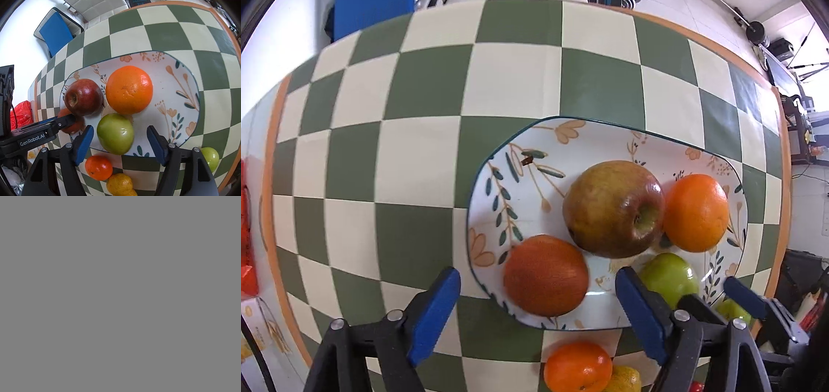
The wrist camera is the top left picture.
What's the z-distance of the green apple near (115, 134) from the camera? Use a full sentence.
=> The green apple near (115, 134) is at a depth of 10.6 centimeters.
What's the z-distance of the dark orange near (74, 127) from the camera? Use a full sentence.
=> The dark orange near (74, 127) is at a depth of 15.4 centimeters.
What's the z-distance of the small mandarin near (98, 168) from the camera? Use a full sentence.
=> The small mandarin near (98, 168) is at a depth of 14.2 centimeters.
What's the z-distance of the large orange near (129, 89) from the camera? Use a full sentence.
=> The large orange near (129, 89) is at a depth of 9.9 centimeters.
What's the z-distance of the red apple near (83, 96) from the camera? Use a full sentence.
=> The red apple near (83, 96) is at a depth of 12.3 centimeters.
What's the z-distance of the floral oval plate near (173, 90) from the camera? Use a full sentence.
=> The floral oval plate near (173, 90) is at a depth of 12.0 centimeters.
